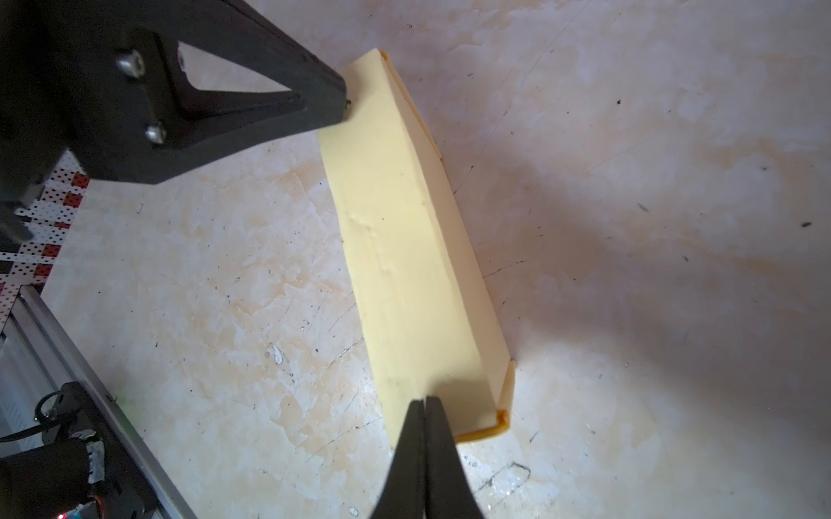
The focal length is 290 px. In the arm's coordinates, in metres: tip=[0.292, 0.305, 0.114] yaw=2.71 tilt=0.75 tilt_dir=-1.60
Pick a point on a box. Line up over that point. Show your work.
Box: pixel (405, 251)
Where the gripper would land: (473, 367)
Error right in the picture ≈ -0.006 m
Error up in the picture ≈ 0.053 m
Picture right, in the arm's axes = (cos(yaw), sin(yaw)) = (cos(2.71), sin(2.71)) = (-0.908, 0.418)
Picture up, in the arm's axes = (-sin(yaw), cos(yaw)) = (-0.418, -0.908)
Move = error right × picture right + error up × picture up = -0.006 × (-0.908, 0.418) + 0.053 × (-0.418, -0.908) = (-0.017, -0.051) m
New position = tip + move = (0.292, 0.305) + (-0.017, -0.051) = (0.275, 0.254) m
Distance to move = √((-0.017)² + (-0.051)²) = 0.054 m
Lined up before moving (within 0.02 m)? 0.054 ≥ 0.02, so no
